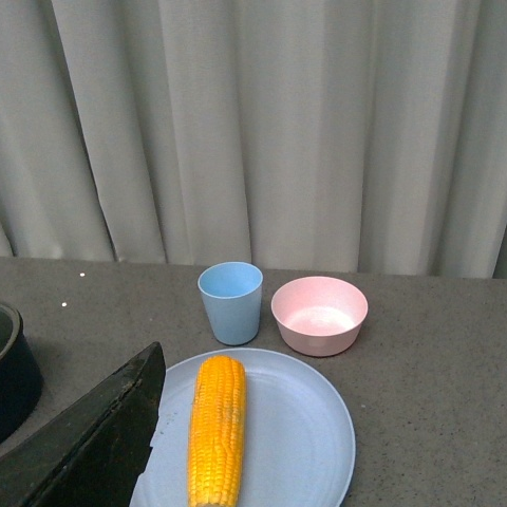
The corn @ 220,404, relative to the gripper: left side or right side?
Left.
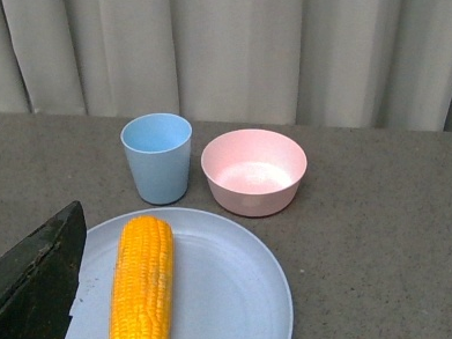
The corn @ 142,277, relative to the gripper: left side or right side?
Left.
